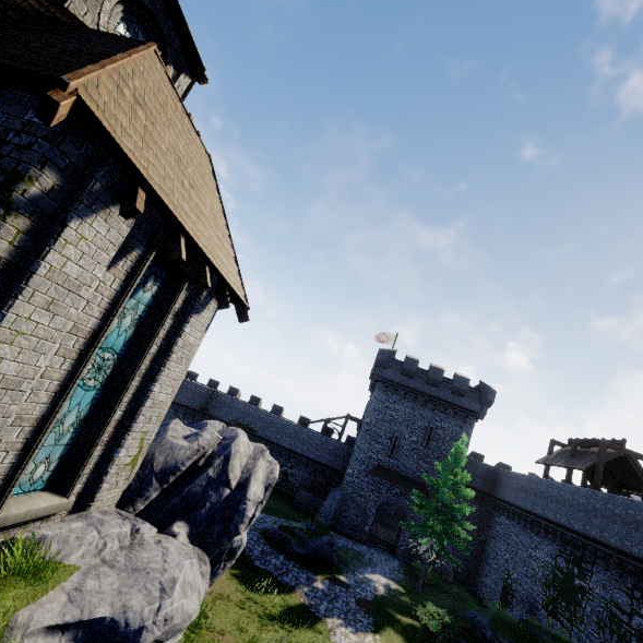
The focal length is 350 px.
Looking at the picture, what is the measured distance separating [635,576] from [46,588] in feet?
77.1

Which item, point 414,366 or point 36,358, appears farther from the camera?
point 414,366

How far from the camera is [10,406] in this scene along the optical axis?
4845mm

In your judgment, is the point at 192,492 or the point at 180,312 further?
the point at 192,492

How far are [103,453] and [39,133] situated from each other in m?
5.97

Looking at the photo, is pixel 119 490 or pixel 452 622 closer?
pixel 119 490

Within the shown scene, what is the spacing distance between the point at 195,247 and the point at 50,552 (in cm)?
584

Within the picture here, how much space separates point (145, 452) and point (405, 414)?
28532 mm

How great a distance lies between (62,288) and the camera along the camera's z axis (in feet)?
16.3

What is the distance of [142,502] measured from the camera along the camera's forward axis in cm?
867

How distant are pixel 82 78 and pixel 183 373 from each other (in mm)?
6801

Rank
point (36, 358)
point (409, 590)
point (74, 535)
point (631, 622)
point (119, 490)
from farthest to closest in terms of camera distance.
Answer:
point (409, 590) → point (631, 622) → point (119, 490) → point (74, 535) → point (36, 358)

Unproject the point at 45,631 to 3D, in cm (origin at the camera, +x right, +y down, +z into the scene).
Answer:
(-380, 428, 490)

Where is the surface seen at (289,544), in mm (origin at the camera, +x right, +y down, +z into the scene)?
(-1838, 13195, 20686)

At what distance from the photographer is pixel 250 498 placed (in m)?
10.5

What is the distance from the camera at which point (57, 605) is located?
5205 millimetres

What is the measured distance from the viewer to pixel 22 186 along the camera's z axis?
4.27 m

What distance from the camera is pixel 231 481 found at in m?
10.6

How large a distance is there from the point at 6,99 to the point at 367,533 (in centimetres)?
3496

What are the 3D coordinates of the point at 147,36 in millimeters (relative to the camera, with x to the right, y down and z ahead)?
(-4664, -7677, 9545)

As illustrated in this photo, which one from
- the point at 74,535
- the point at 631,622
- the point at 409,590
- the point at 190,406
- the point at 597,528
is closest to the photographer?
the point at 74,535

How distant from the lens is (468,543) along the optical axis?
107ft

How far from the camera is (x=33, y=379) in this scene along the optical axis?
5026 mm
